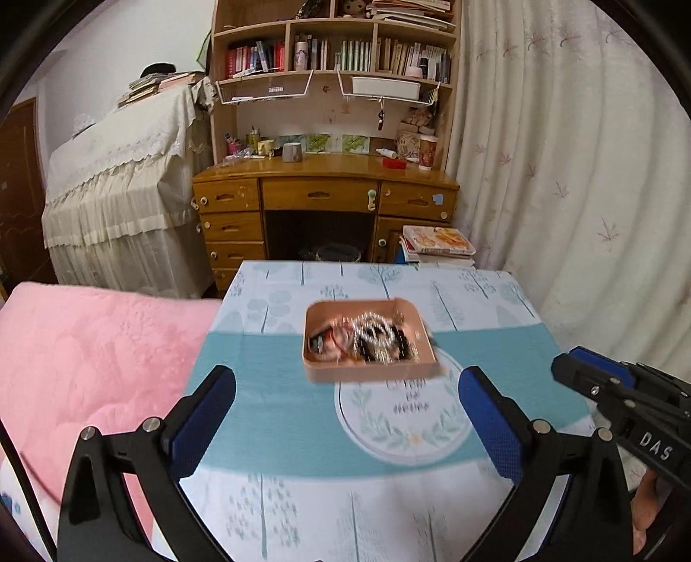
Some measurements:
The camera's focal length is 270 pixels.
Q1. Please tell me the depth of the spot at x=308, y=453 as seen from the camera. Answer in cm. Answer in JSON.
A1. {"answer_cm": 27.6}

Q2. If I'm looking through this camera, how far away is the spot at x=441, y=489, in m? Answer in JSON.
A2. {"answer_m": 0.235}

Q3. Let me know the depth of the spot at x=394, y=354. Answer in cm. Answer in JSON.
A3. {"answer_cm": 37.8}

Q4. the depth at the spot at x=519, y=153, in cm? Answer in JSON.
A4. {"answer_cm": 59.4}

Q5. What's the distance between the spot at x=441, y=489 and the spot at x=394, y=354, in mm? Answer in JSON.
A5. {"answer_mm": 205}

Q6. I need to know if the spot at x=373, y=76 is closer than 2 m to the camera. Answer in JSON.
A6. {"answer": true}

